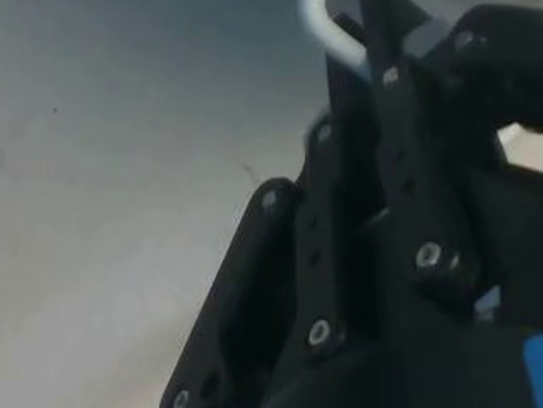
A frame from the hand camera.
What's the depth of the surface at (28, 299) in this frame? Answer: 542 mm
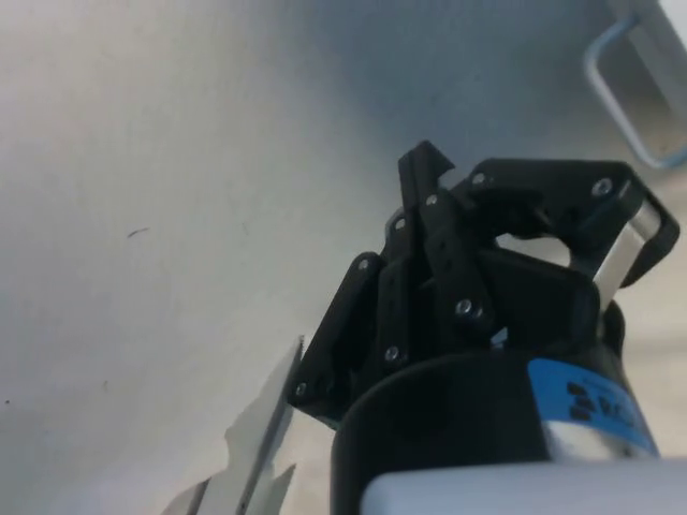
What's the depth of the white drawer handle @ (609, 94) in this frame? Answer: 511 mm
